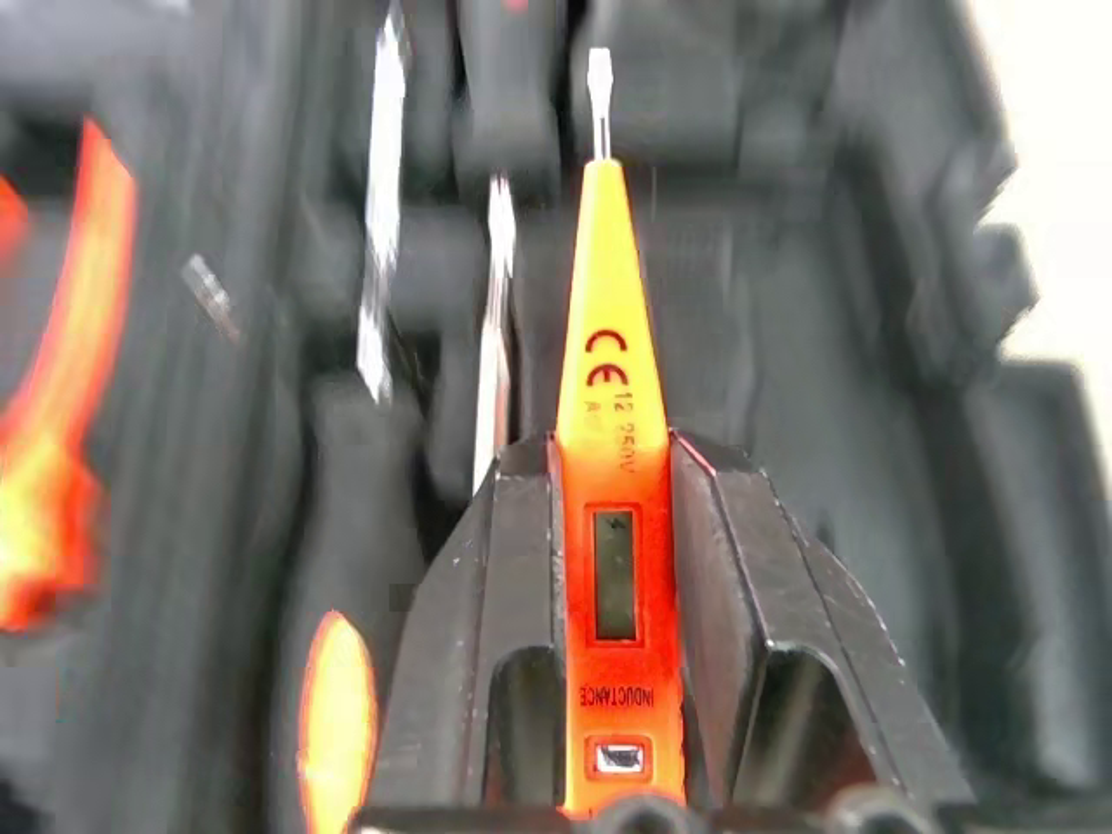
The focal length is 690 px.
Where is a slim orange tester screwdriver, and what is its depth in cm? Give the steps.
Pixel: (600, 313)
Edges: (554, 431), (667, 428)
Apparent span = √((667 - 554)² + (431 - 428)²) = 113 px
Real span ≈ 1.5 cm
Distance = focal length × real span / apparent span = 690 × 1.5 / 113 = 9.2 cm
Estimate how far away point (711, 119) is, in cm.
13.6
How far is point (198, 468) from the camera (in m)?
0.105
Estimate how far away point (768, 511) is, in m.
0.074
